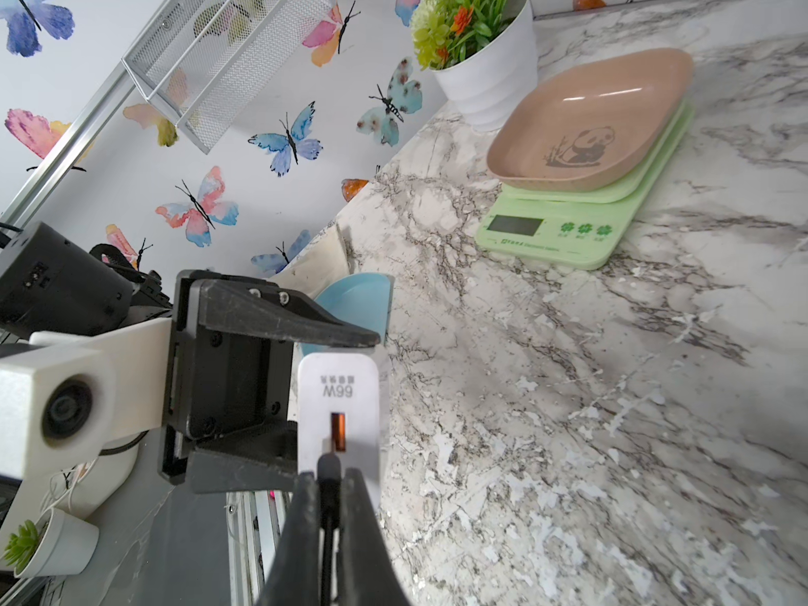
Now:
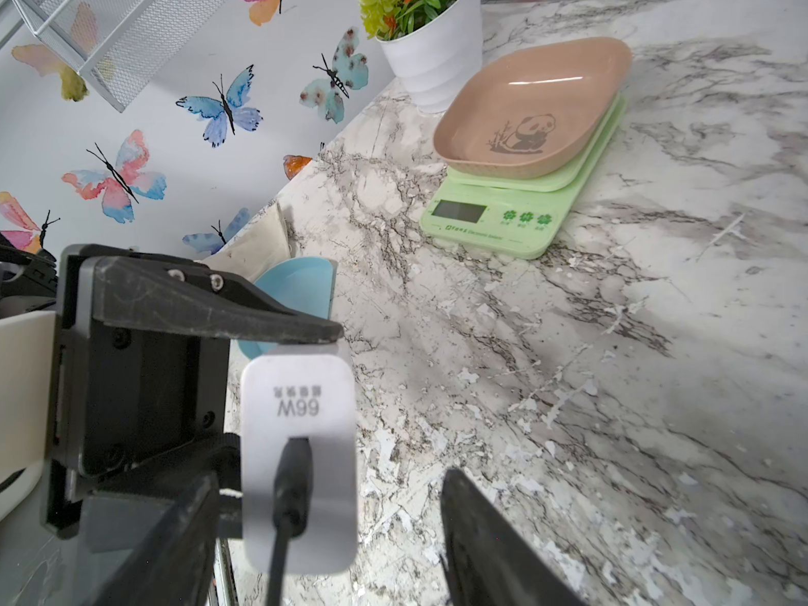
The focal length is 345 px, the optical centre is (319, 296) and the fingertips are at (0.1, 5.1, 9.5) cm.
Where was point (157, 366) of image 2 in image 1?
[239, 361]
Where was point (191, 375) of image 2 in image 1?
[263, 369]
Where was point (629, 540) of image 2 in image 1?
[701, 549]
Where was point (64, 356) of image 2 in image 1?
[178, 350]
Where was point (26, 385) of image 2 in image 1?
[152, 370]
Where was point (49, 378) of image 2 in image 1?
[166, 366]
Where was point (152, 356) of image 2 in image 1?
[235, 353]
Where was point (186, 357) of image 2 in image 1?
[260, 356]
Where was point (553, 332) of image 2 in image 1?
[616, 341]
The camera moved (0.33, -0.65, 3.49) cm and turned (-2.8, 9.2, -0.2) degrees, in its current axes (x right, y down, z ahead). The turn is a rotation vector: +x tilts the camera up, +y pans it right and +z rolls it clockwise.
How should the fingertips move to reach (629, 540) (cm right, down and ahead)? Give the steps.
Same point in image 1: (701, 549)
Lens distortion: small
Corrected for the turn = (701, 549) rotated by (2.8, -9.2, 0.2) degrees = (586, 493)
Parallax in y = 493 - 540 = -47 px
Pixels from centre = 493 - 296 = 197 px
Depth = (focal length * move down - pixels from centre * move ahead) / parallax = (345 * (-0.65) - 197 * 3.49) / (-47) = (-224.25 - 687.53) / (-47) = -911.78 / (-47) = 19.4 cm
Right of the camera ≈ 17.5 cm
Down from the camera ≈ 12.8 cm
From the fingertips = (right, down, depth) - fingertips = (17.5, 12.8, 19.4) - (0.1, 5.1, 9.5) = (17.4, 7.7, 9.9) cm
Between the fingers? no
